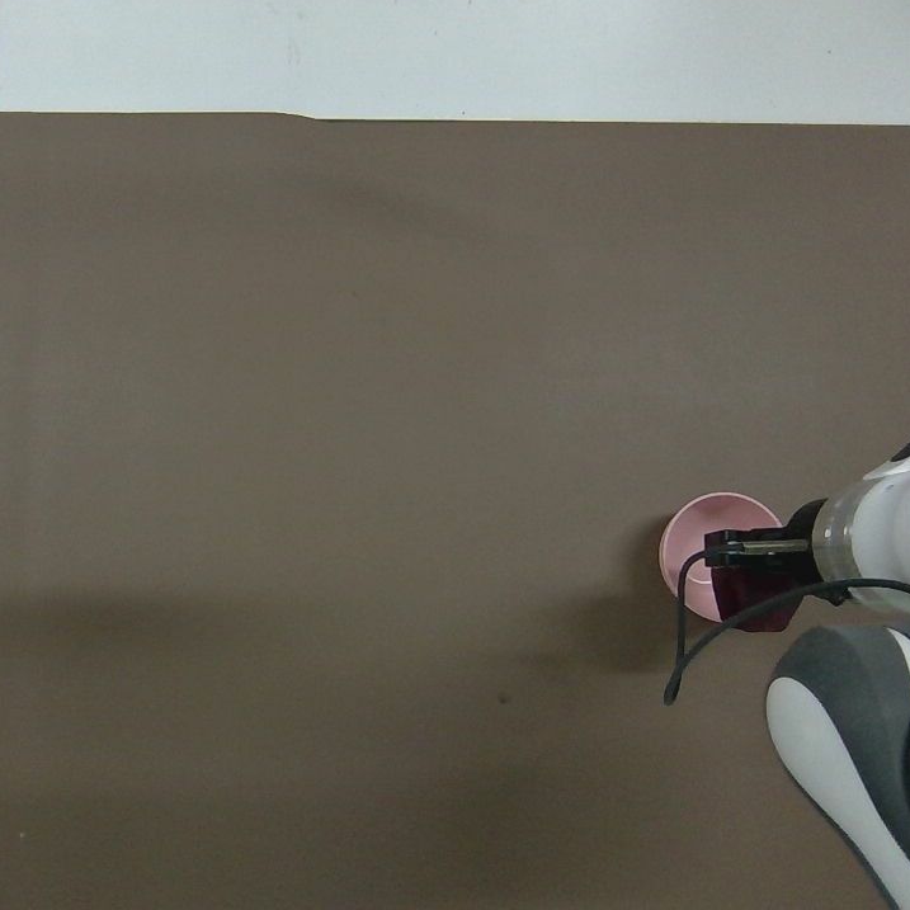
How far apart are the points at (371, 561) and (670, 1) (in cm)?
70.0
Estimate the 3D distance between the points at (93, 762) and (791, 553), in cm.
64.2
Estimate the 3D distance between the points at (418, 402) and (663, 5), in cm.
53.0
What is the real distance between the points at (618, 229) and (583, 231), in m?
0.04
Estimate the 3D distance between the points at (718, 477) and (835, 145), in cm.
38.6
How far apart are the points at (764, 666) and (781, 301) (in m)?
0.37
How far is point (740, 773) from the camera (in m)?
0.84
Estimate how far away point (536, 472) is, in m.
0.88
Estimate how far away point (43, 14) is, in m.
0.95
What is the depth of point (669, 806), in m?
0.84
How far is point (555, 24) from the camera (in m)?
0.96
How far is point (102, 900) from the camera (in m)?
0.82
